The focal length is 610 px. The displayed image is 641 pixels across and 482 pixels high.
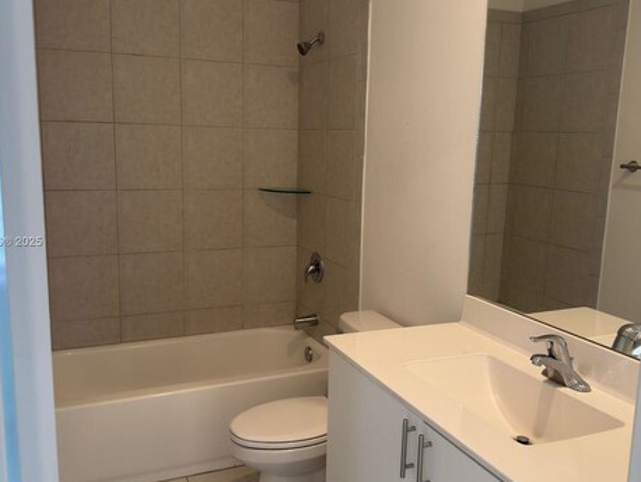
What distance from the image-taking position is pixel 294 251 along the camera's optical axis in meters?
3.41

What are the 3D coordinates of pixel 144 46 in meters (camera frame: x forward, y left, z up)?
(2.91, 0.85, 0.93)

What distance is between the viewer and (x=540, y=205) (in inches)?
70.4

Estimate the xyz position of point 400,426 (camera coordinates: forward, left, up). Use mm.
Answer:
(1461, -193, -447)

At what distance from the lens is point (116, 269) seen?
3034 mm

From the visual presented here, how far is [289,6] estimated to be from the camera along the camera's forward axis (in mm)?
3169

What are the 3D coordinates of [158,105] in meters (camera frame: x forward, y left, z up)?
(2.99, 0.80, 0.67)

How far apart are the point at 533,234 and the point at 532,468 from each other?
858 mm

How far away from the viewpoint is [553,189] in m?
1.74

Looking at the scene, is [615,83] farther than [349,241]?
No

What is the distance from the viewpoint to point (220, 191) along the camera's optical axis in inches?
125

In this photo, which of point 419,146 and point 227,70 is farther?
point 227,70

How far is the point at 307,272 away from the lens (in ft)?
10.4

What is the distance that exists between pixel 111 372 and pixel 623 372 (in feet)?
7.95

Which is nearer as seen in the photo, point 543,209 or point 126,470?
point 543,209

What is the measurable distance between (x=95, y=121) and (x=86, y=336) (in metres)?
1.07

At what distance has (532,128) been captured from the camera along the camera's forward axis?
179 centimetres

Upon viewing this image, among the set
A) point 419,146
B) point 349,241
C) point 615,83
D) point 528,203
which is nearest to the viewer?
point 615,83

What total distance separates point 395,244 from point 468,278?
0.45 m

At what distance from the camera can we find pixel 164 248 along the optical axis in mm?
3116

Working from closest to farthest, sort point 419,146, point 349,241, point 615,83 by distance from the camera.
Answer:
point 615,83 < point 419,146 < point 349,241

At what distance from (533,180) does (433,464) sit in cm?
90

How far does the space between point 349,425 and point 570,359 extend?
2.04 feet
